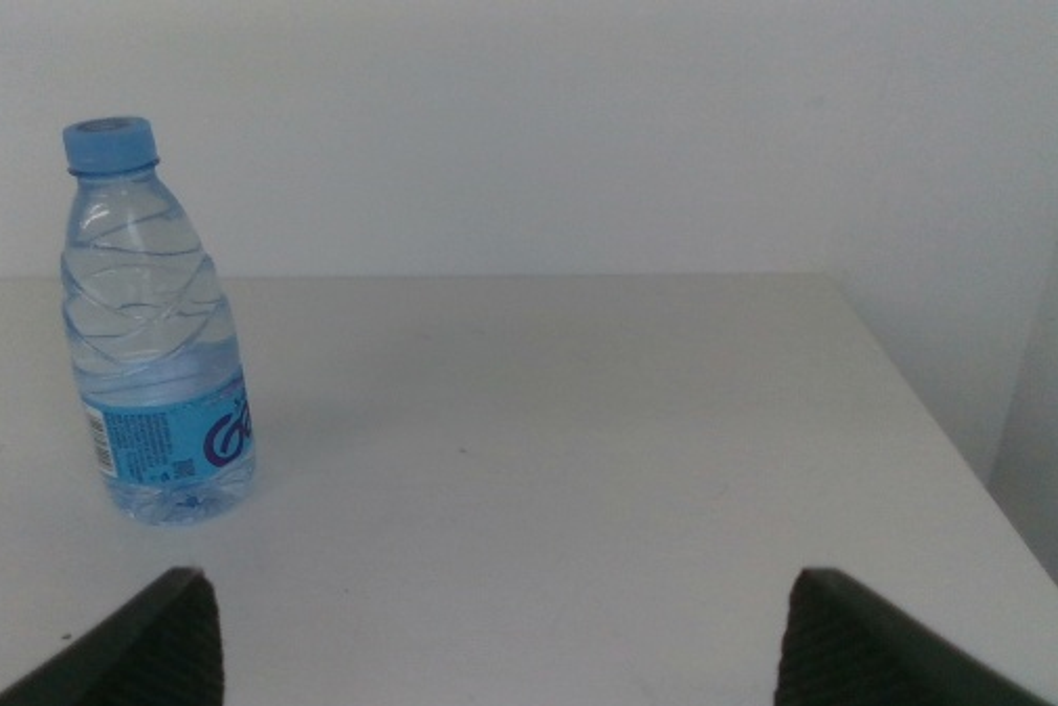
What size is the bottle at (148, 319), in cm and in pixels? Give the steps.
True size ≈ 16.5 cm
Endpoints: (111, 118), (186, 520)
Size in pixels = sqrt((186 - 111)^2 + (520 - 118)^2) = 409 px
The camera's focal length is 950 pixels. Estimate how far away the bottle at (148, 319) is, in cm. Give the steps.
Depth = focal length * true size / size in pixels = 950 * 16.5 / 409 = 38.3 cm
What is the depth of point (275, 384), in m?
0.517
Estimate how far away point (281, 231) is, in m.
0.646
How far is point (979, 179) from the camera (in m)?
0.602
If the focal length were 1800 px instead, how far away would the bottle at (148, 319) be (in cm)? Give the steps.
Depth = focal length * true size / size in pixels = 1800 * 16.5 / 409 = 72.6 cm
